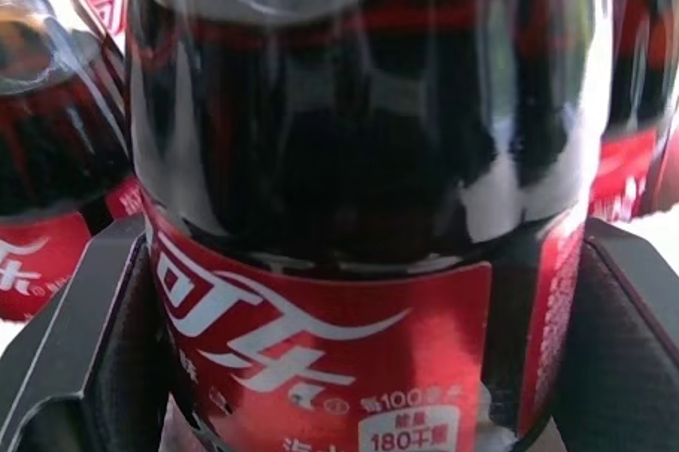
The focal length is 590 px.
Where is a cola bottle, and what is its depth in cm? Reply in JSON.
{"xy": [367, 315], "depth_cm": 5.5}
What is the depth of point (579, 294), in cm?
7.1
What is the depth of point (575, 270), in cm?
6.6
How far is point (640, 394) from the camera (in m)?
0.061
